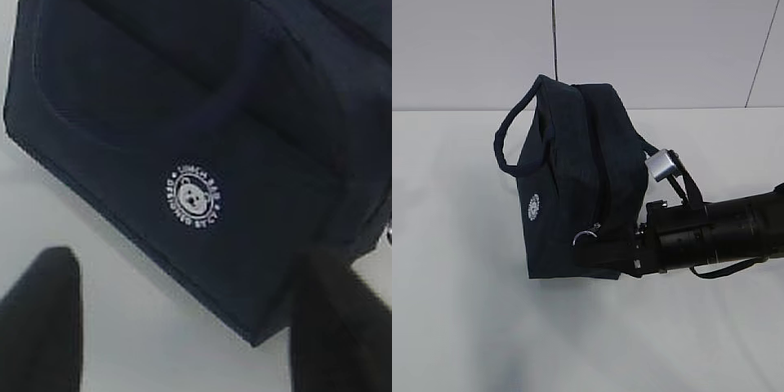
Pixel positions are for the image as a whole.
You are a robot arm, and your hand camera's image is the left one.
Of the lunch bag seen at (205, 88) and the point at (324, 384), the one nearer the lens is the point at (324, 384).
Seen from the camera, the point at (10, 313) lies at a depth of 98 mm.
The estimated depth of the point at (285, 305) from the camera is 428 mm.
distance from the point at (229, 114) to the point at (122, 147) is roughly 74 mm
